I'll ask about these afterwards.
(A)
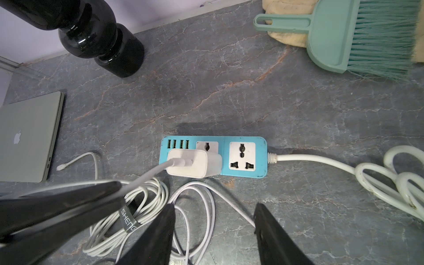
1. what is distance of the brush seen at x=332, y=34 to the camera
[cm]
Close to 20.0 centimetres.
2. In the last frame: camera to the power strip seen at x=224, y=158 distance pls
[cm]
Looks like 20.0 centimetres.
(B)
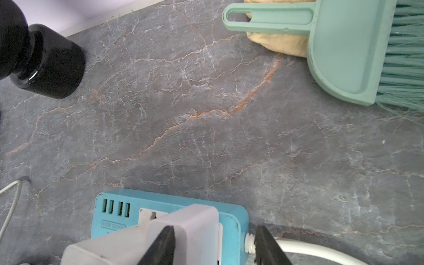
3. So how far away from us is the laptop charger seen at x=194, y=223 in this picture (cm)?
About 9.3 centimetres.
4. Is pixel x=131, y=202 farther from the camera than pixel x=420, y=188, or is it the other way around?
Pixel x=131, y=202, by depth.
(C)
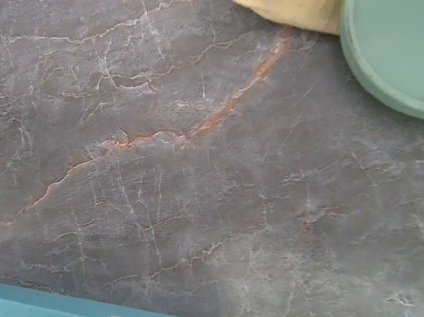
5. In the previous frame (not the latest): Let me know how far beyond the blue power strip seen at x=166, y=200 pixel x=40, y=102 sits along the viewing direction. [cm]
Roughly 14.8 centimetres farther from the camera.
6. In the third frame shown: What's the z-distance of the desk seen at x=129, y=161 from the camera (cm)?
The desk seen at x=129, y=161 sits about 18.3 centimetres away.
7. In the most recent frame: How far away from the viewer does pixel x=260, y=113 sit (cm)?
It's roughly 17.7 centimetres from the lens.
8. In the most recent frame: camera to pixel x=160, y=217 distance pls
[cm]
Maybe 17.3 centimetres.
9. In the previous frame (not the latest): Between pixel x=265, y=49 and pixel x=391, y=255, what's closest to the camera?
Pixel x=391, y=255 sits closer.
